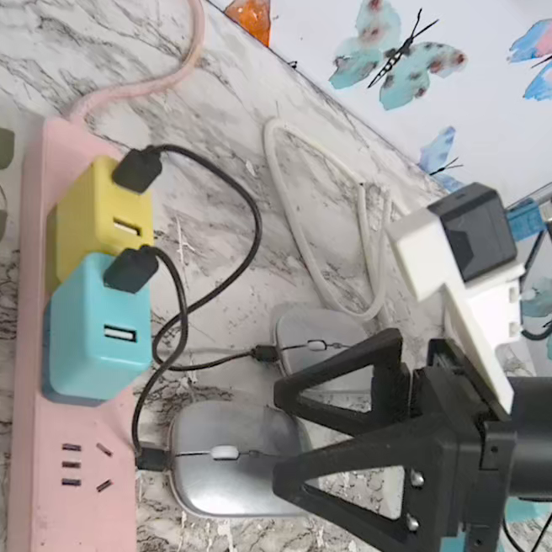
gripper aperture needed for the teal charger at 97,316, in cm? Close to 3.8 centimetres.
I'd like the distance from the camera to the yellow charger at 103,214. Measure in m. The depth is 0.208 metres.
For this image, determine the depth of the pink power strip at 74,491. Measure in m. Looks like 0.214 metres.
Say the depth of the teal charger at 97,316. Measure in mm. Roughly 193 millimetres.
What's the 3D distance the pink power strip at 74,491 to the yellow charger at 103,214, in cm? Estimated: 9.8 centimetres.
